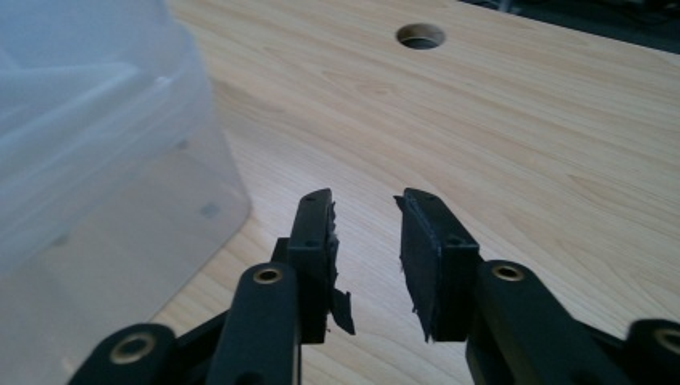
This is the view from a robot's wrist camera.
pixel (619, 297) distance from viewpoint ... 7.3 inches
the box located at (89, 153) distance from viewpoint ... 4.9 inches
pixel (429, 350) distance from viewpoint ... 6.9 inches
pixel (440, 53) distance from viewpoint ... 13.0 inches
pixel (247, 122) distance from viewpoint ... 11.4 inches
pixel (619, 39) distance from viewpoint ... 55.0 inches
